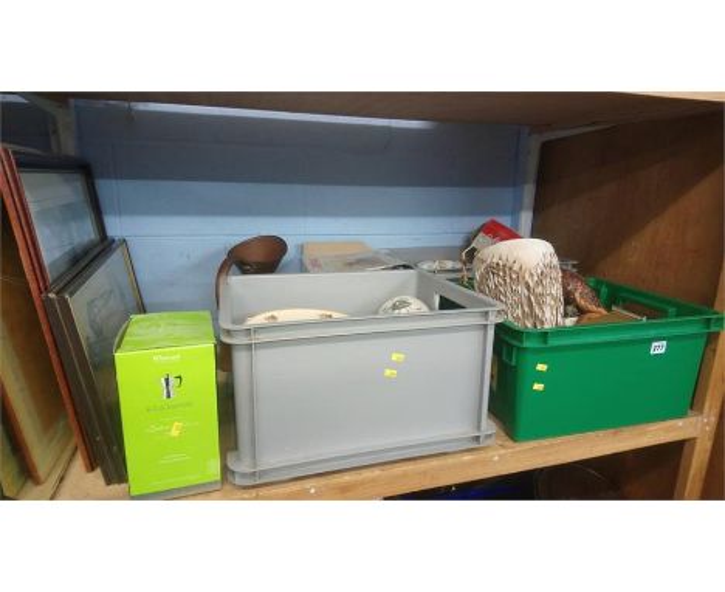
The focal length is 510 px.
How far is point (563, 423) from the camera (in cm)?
87.7
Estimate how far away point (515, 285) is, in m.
0.882
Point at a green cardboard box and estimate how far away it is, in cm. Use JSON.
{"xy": [169, 403], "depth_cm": 67.2}
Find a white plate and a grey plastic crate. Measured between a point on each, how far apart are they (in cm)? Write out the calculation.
White plate: at (293, 315), depth ≈ 87.3 cm
Grey plastic crate: at (355, 372), depth ≈ 74.0 cm
Gap across the image ≈ 13.3 cm
Depth gap = 87.3 - 74.0 = 13.3 cm
Distance = √(gap across the image² + depth gap²) = √(13.3² + 13.3²) = 18.8 cm
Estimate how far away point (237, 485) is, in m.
0.728
